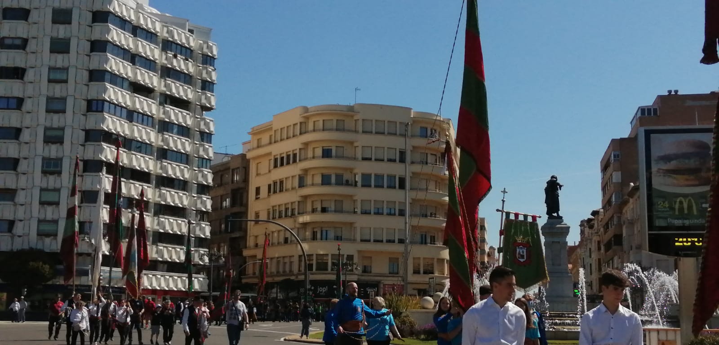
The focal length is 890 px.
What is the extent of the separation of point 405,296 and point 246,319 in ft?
63.3

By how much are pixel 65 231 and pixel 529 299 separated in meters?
28.6

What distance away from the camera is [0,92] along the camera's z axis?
2707 inches

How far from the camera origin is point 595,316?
6453mm

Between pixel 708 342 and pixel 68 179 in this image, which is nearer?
pixel 708 342

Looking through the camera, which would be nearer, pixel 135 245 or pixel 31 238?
pixel 135 245

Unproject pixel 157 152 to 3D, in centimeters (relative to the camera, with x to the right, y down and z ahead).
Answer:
(-1733, -174, 7681)

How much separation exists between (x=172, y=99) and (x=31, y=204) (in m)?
16.7

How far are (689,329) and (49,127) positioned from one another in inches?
2417

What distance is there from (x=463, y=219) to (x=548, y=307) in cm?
3124

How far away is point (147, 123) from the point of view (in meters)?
75.5

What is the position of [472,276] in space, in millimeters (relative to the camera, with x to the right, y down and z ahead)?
(1270, 1176, 10078)

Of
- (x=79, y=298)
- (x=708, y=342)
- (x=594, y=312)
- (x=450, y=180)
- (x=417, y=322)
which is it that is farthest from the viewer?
(x=417, y=322)

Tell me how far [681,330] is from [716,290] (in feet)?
41.5

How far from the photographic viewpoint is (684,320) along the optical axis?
1508cm

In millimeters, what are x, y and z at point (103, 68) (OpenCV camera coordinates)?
(-20192, -8211, 70375)

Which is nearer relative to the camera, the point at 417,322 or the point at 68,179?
the point at 417,322

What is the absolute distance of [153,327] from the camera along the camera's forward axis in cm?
3070

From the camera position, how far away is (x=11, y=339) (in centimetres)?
3198

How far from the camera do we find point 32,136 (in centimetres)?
6888

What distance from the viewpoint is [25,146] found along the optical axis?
68.7 metres

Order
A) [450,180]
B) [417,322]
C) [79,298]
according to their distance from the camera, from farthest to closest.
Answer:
[417,322] → [79,298] → [450,180]

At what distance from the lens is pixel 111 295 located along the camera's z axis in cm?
3197
